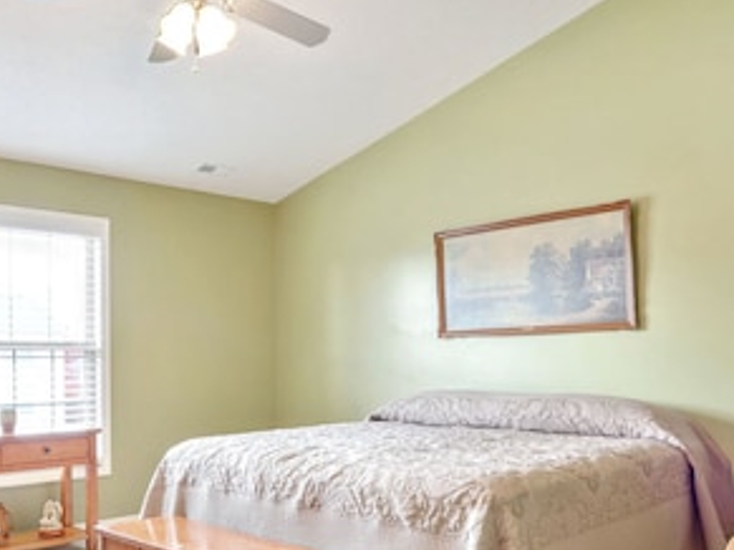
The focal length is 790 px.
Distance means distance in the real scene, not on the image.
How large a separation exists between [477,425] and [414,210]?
166 cm

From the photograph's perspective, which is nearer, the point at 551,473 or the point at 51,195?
the point at 551,473

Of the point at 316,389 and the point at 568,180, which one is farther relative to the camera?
the point at 316,389

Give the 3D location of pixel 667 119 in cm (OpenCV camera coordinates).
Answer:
(154, -79, 437)

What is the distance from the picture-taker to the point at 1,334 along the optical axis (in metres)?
4.76

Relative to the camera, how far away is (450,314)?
16.8 feet

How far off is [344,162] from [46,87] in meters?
2.31

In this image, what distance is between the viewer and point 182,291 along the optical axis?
18.7ft

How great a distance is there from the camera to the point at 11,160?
192 inches

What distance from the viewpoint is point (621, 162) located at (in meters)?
4.50

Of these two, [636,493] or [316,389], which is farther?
[316,389]

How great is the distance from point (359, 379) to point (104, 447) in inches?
72.4

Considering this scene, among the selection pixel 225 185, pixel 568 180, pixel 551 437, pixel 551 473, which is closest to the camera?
pixel 551 473

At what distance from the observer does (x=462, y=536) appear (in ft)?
8.36

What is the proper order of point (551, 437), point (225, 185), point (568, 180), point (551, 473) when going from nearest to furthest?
point (551, 473), point (551, 437), point (568, 180), point (225, 185)

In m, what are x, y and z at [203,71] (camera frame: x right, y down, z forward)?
(-0.91, -1.11, 4.37)

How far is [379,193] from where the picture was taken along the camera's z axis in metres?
5.63

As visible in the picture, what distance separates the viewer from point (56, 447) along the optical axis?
450cm

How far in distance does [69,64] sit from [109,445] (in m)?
2.53

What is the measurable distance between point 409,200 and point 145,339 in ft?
6.81

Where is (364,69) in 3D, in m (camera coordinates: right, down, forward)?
(-0.03, -1.17, 4.67)

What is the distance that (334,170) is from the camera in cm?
595

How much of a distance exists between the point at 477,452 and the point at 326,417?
2.63 meters
